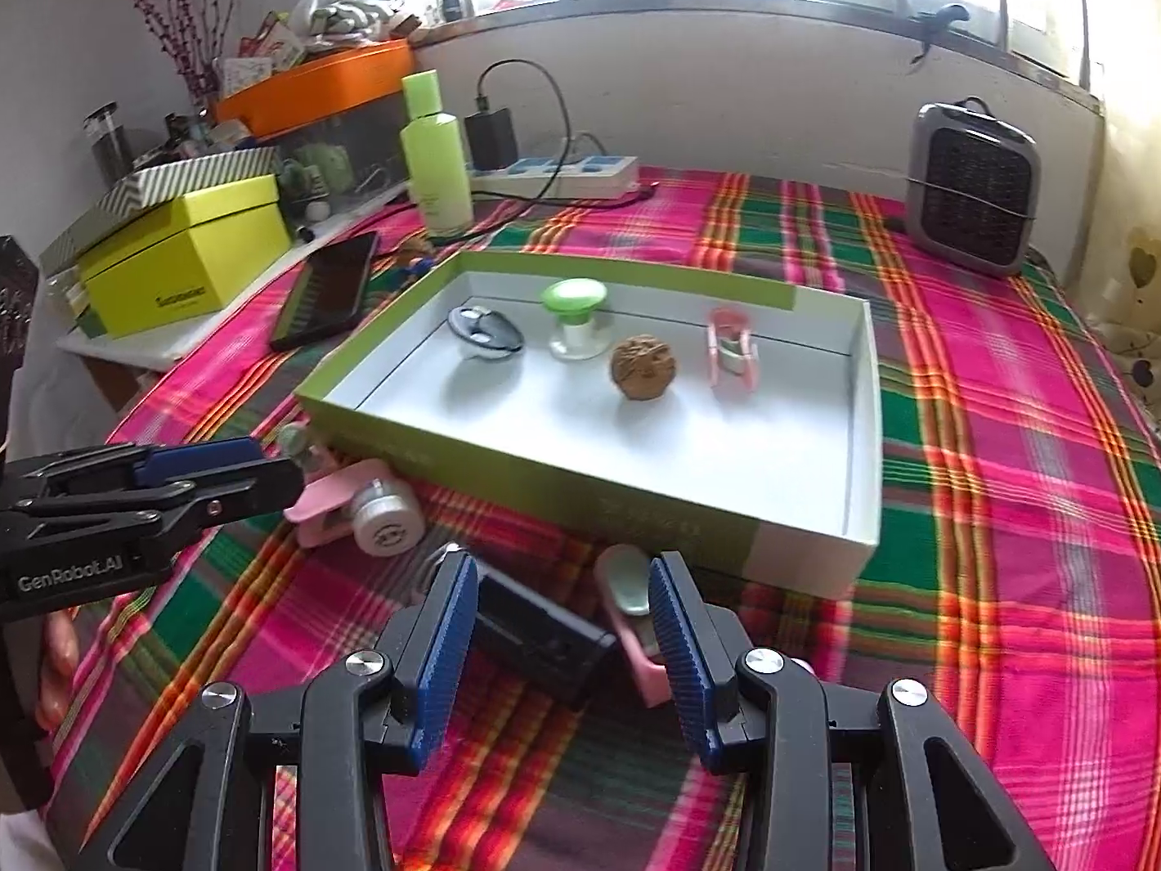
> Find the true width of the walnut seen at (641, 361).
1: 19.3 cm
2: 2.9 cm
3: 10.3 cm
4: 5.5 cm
2
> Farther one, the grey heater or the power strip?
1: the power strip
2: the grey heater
1
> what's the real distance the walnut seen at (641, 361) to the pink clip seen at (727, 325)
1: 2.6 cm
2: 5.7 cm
2
